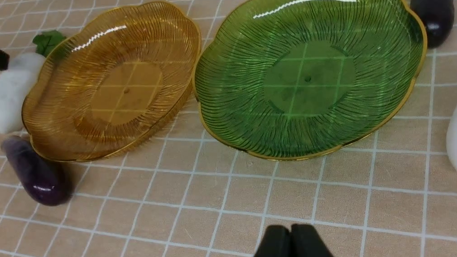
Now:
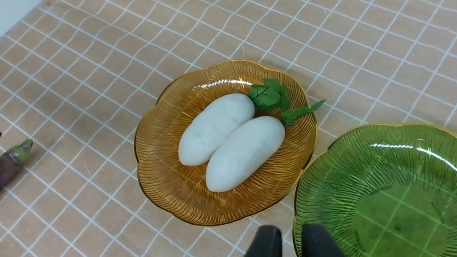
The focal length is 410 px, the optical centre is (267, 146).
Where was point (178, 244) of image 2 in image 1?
[96, 194]
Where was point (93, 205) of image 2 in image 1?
[0, 202]
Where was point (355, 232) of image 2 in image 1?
[269, 101]
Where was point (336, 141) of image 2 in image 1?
[219, 32]
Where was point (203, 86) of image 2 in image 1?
[82, 50]
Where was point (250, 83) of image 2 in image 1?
[126, 28]
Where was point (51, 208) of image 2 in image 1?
out of view
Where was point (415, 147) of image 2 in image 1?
[297, 7]
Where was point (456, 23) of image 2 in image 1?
out of view
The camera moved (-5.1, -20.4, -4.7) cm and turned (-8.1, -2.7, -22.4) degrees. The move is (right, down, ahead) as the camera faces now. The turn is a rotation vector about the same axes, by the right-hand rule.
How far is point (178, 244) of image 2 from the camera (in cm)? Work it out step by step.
Match in image 1: (96, 194)
Lens distortion: small
Corrected for the turn = (96, 194) rotated by (8.1, 2.7, 22.4) degrees = (123, 73)
Shift in y = 73 - 244 = -171 px
Pixels from centre = 73 - 146 = -73 px
Depth = (focal length · move down - pixels from centre · move ahead) / shift = (410 · (-20.4) - (-73) · (-4.7)) / (-171) = (-8364 - 343.1) / (-171) = -8707.1 / (-171) = 50.9 cm
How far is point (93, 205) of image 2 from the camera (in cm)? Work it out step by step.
Match in image 1: (0, 202)
Lens distortion: small
Corrected for the turn = (0, 202) rotated by (8.1, 2.7, 22.4) degrees = (34, 45)
Shift in y = 45 - 205 = -160 px
Pixels from centre = 45 - 146 = -101 px
Depth = (focal length · move down - pixels from centre · move ahead) / shift = (410 · (-20.4) - (-101) · (-4.7)) / (-160) = (-8364 - 474.7) / (-160) = -8838.7 / (-160) = 55.2 cm
